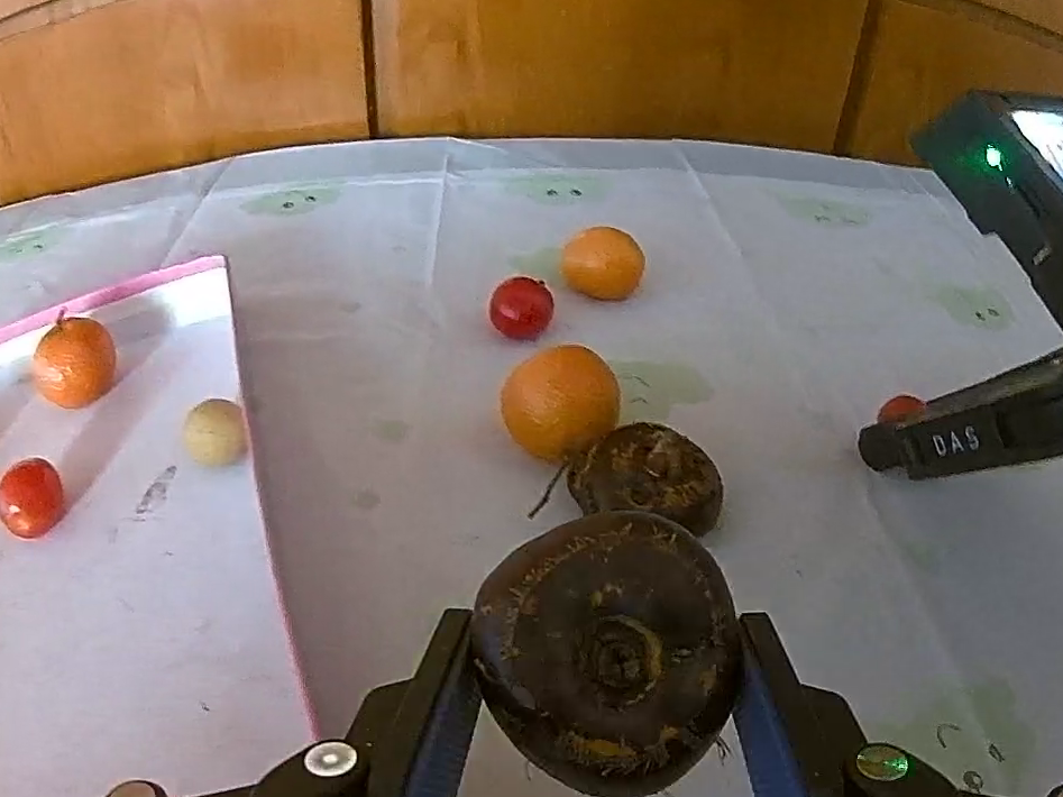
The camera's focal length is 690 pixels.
Toward the red tomato at pixel x=30, y=497: must the dark brown beetroot shift left or right in the frame?
left
Is the dark brown beetroot narrow enough relative to a 10 centimeters gripper opening? Write 1 for yes and 0 for no.
1
With the red tomato at pixel x=30, y=497 as the destination, does the dark brown beetroot travel closer to the camera or farther from the camera?
farther
Toward the red tomato at pixel x=30, y=497, does the dark brown beetroot need to move up or down in the image?
up
